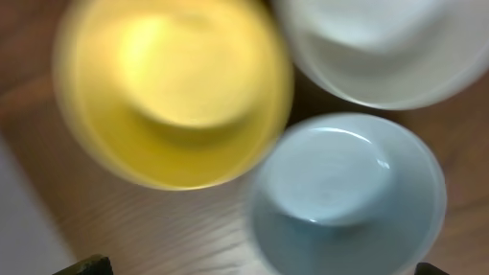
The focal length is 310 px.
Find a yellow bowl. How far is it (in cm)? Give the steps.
Pixel: (174, 72)
Edges: (57, 94), (291, 94)
Size in the image = 291 - 57 = 234 px
Physical size ≈ 16.5 cm
Depth = focal length · physical size / size in the image = 310 · 16.5 / 234 = 21.9 cm
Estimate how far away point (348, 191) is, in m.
0.236
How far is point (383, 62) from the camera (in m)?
0.209
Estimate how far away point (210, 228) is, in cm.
24.5
